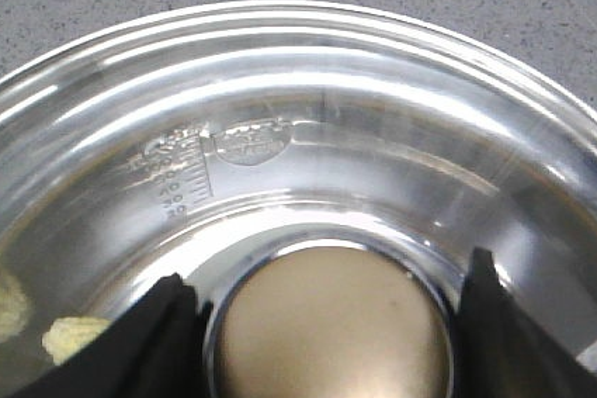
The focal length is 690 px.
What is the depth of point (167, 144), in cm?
21.9
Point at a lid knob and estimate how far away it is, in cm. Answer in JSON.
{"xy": [329, 384], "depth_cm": 10.5}
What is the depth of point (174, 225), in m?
0.233
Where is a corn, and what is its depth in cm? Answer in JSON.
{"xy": [70, 336], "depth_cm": 21.8}
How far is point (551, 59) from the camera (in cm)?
40.1
